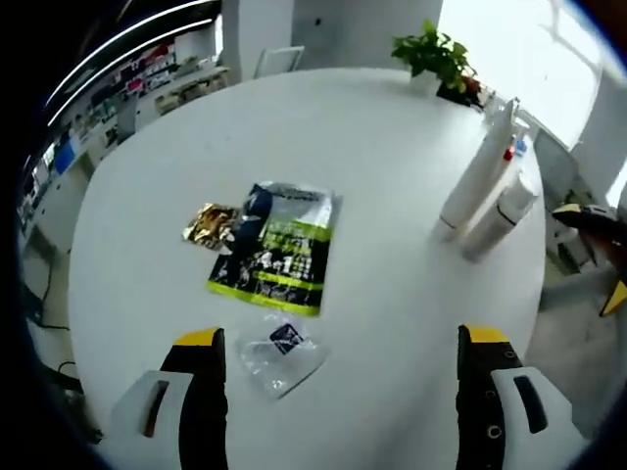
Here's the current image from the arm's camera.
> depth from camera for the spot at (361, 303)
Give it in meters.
0.186 meters
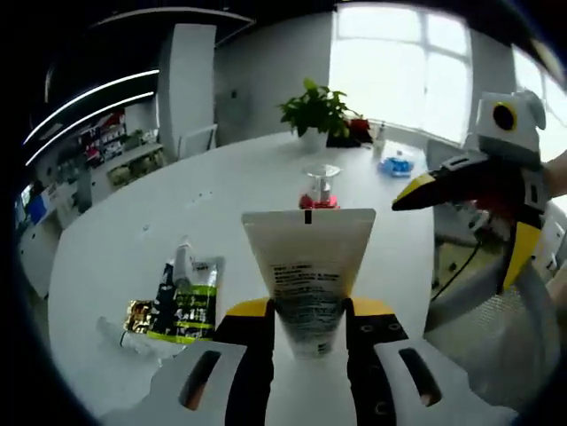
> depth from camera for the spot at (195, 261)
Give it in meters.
0.293 meters
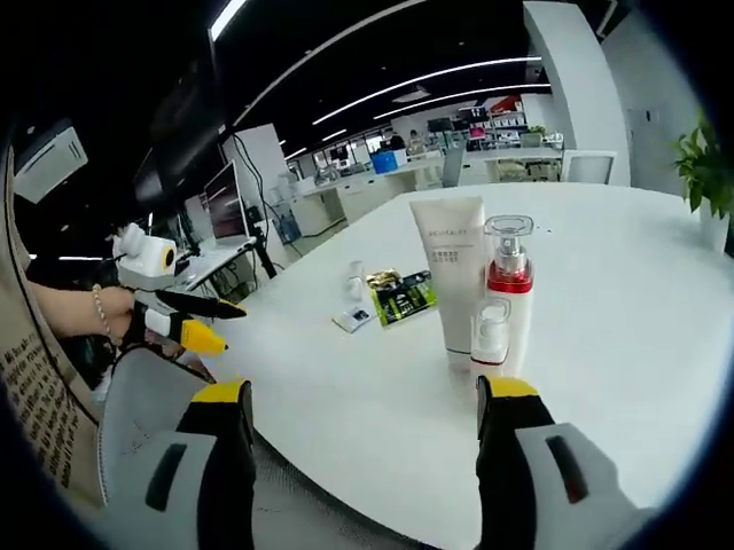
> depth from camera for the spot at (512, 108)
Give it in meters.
3.688 meters
